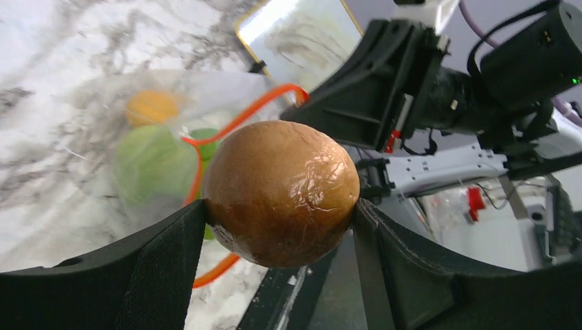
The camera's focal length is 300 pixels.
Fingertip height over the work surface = 27.5 centimeters
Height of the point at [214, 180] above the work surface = 27.3 centimeters
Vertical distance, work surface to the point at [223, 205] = 27.6 centimeters
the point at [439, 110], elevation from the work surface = 32.3 centimeters
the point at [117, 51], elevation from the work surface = 0.0 centimeters
